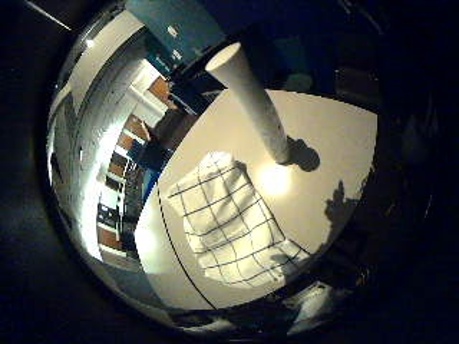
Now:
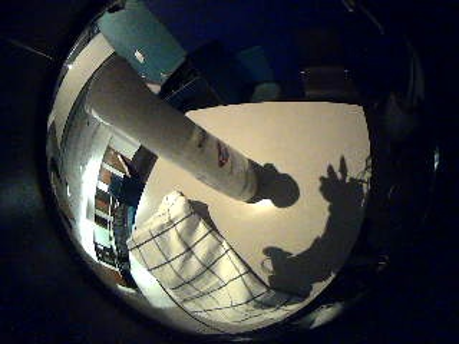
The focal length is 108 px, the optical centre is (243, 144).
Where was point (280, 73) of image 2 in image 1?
[315, 67]
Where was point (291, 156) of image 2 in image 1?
[318, 138]
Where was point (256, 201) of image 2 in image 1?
[287, 164]
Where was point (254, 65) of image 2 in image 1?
[290, 54]
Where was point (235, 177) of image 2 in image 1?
[282, 140]
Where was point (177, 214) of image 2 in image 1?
[225, 165]
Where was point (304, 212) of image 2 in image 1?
[321, 177]
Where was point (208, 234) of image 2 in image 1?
[246, 184]
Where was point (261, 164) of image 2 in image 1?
[295, 138]
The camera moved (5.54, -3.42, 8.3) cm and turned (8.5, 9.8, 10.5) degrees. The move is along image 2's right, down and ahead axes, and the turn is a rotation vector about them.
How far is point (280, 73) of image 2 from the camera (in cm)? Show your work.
Match in image 1: (315, 67)
Lens distortion: too large to triangulate
Depth by eye ≈ 105.2 cm
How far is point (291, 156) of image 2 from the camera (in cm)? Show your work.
Match in image 1: (318, 138)
Lens distortion: too large to triangulate
Depth by eye ≈ 20.1 cm
